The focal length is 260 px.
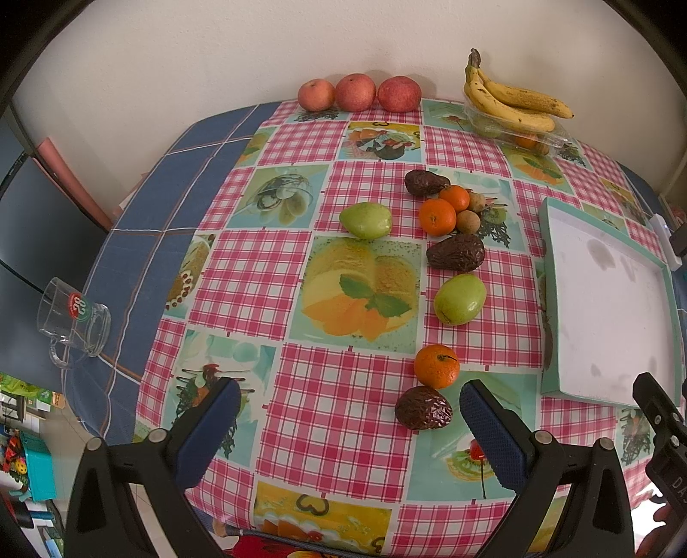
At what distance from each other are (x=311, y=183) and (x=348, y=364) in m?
0.234

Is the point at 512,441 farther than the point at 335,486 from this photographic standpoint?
No

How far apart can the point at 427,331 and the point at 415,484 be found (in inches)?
5.30

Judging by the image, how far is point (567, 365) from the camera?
0.624ft

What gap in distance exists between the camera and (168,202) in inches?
14.11

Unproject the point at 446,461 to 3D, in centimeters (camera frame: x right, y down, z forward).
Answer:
(8.0, 13.0, 17.6)

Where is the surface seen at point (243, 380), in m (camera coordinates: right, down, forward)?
(-0.097, 0.073, 0.224)

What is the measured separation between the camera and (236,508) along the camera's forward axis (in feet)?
0.555

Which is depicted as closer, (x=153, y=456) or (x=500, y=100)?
(x=153, y=456)

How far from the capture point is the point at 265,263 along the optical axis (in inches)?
10.82

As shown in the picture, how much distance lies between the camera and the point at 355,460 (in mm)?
185

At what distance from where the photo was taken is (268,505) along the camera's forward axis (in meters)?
0.170

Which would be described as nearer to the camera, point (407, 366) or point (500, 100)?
point (407, 366)

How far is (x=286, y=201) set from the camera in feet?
1.020

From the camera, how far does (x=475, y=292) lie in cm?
20.0

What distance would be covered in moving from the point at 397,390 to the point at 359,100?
454 mm

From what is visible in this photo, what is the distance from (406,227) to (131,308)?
0.378 m
